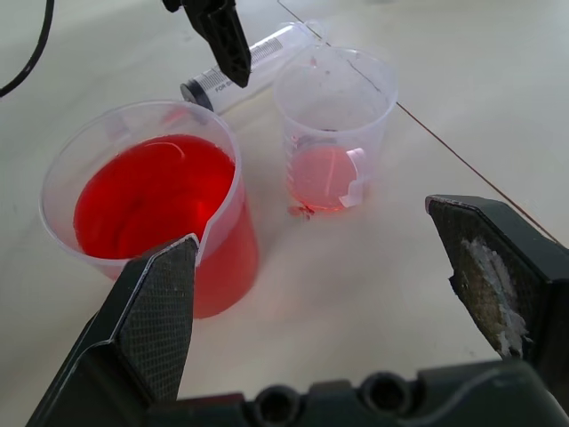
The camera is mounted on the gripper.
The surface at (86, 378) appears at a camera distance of 0.057 m.
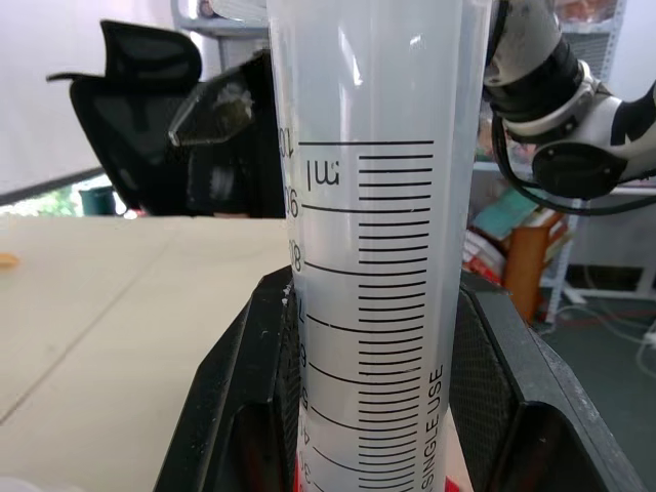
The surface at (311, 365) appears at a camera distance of 0.083 m.
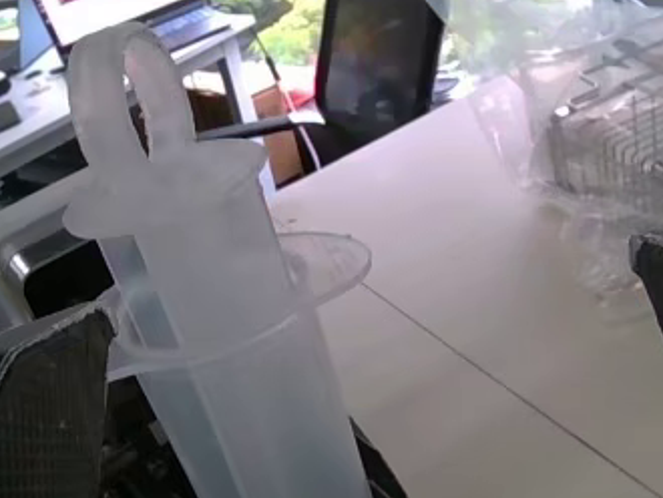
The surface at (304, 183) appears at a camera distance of 0.785 m.
